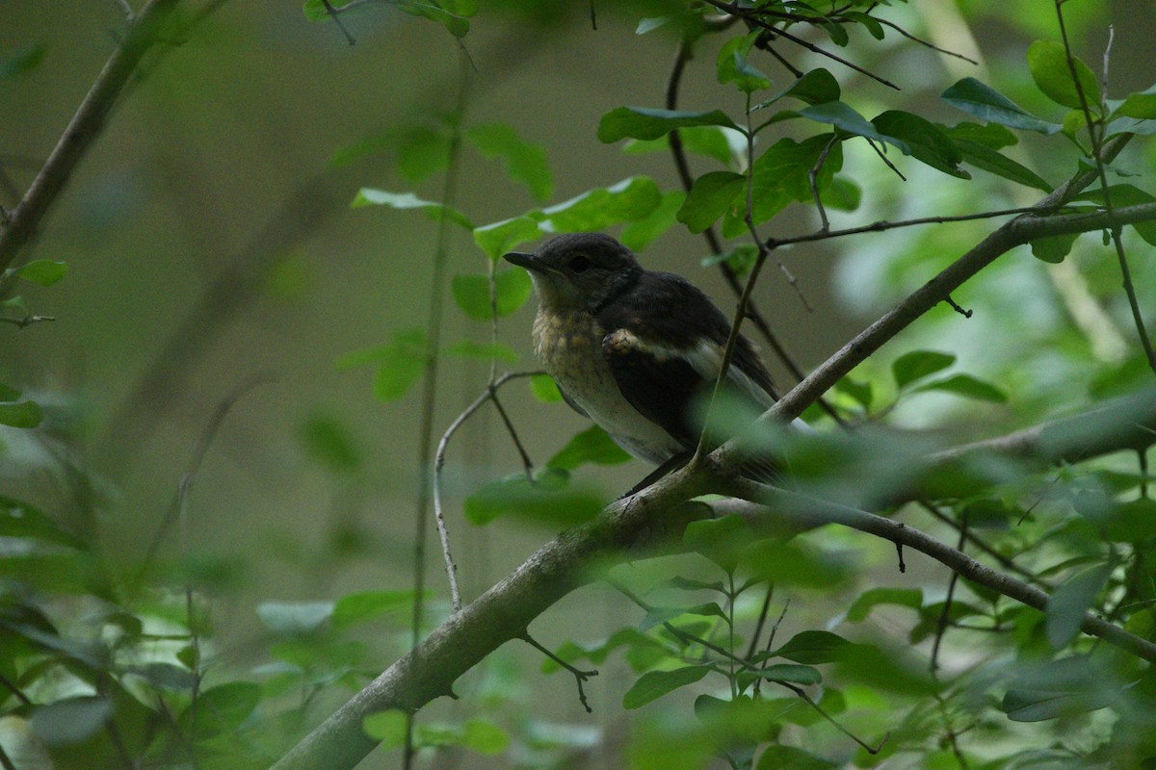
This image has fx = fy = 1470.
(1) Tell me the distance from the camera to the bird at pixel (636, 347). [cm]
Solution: 48.9 cm
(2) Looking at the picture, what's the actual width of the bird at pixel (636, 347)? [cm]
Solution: 6.0 cm
